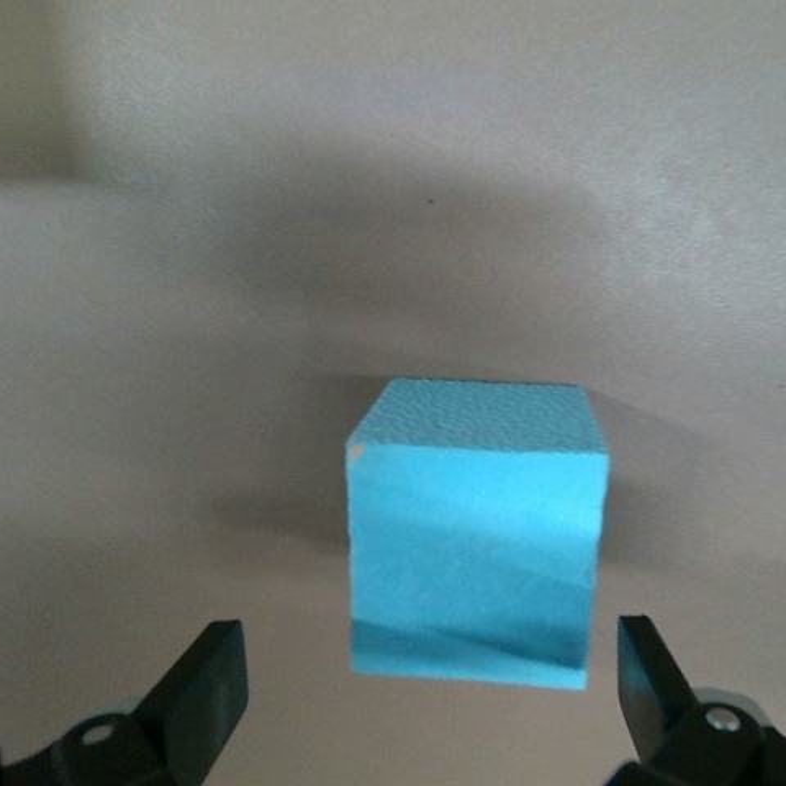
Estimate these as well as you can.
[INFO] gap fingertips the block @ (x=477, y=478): 2.0 in
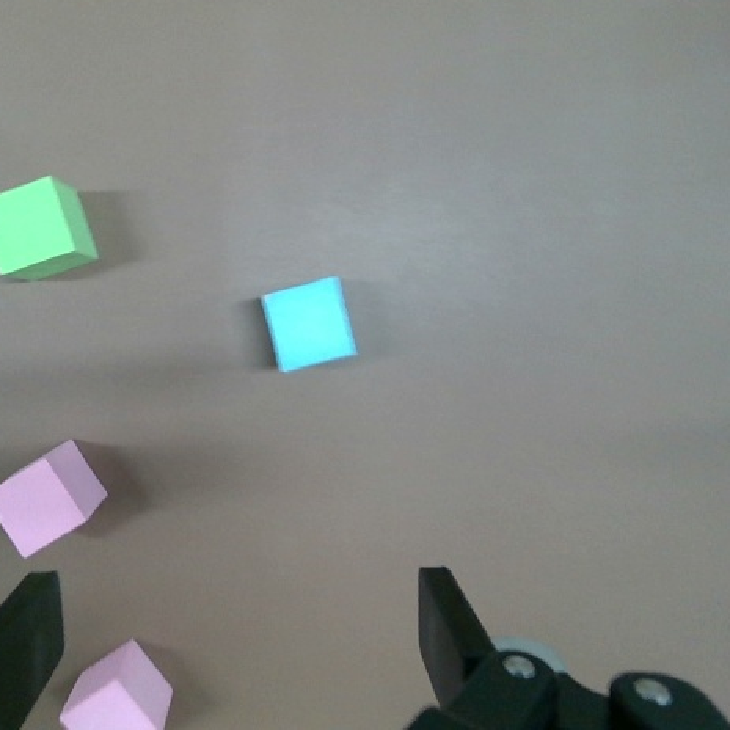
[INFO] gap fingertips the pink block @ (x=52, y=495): 13.8 in
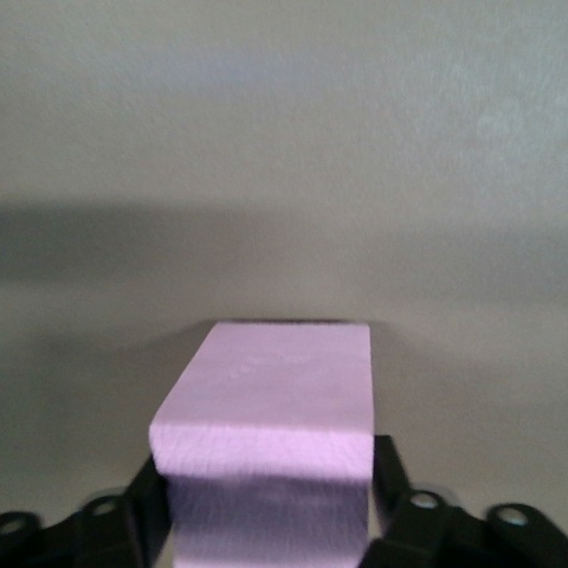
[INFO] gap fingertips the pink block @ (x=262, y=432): 2.1 in
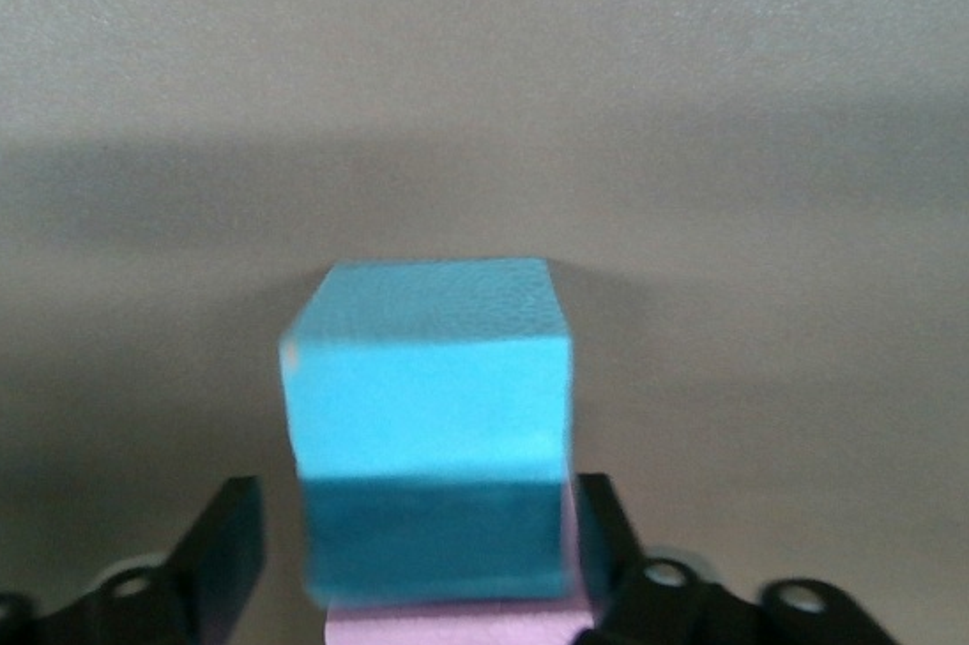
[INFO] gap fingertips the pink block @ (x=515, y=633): 1.4 in
